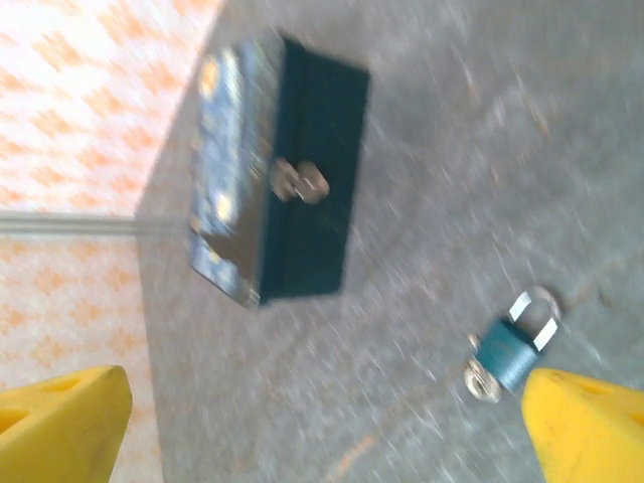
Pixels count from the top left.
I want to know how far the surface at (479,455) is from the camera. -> 20.5 centimetres
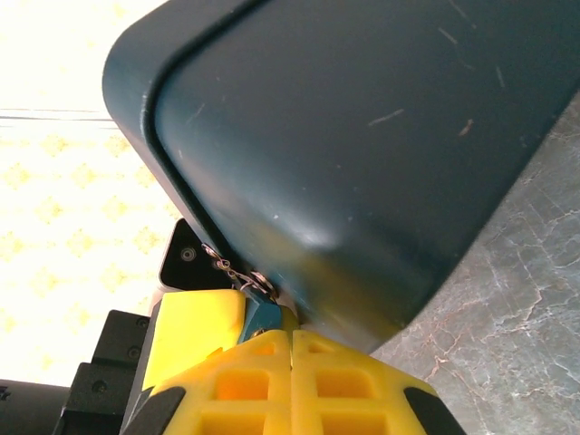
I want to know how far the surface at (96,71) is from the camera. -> 62.7 centimetres
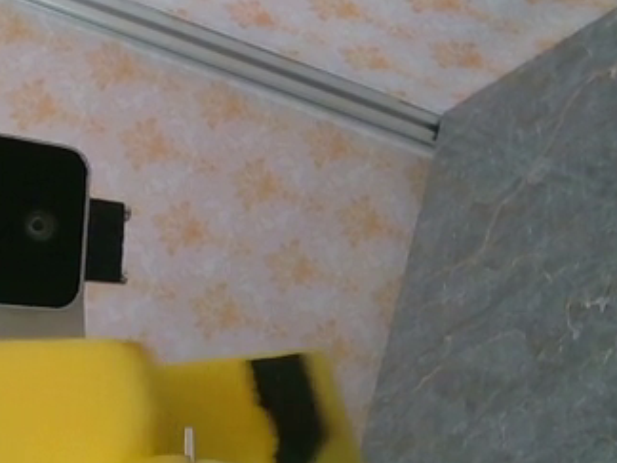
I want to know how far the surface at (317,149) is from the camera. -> 82.2 centimetres
